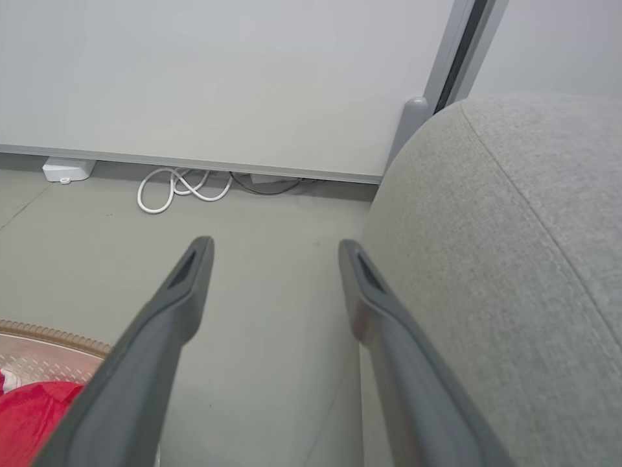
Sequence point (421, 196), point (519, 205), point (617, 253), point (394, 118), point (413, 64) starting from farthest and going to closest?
point (394, 118)
point (413, 64)
point (421, 196)
point (519, 205)
point (617, 253)

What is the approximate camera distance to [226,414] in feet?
1.241

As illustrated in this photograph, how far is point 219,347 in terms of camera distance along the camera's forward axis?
1.438ft

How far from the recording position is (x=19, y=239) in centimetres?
52.2

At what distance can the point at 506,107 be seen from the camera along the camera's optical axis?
26.1cm

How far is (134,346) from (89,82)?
2.140 feet

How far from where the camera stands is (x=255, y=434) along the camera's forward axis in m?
0.368

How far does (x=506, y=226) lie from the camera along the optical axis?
0.176m

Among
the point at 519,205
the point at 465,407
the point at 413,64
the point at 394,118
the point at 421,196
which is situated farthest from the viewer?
the point at 394,118

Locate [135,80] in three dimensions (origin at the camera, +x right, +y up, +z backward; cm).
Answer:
(-30.8, 27.0, -52.1)

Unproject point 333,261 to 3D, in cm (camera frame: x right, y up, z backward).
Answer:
(3.8, -5.0, -58.6)

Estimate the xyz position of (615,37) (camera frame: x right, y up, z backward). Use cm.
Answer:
(45.5, 29.3, -48.6)

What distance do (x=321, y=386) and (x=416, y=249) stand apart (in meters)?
0.273

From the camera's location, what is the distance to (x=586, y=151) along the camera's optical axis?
19.4cm

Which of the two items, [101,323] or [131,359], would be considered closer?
[131,359]

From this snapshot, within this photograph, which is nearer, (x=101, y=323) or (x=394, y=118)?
(x=101, y=323)

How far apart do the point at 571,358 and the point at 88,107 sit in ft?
2.393

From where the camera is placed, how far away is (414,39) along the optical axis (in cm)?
49.3

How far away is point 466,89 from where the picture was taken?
547 mm

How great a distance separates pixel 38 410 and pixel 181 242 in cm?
33.3

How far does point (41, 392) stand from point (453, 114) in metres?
0.477

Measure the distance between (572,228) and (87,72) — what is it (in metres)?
0.685

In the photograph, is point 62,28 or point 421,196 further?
point 62,28
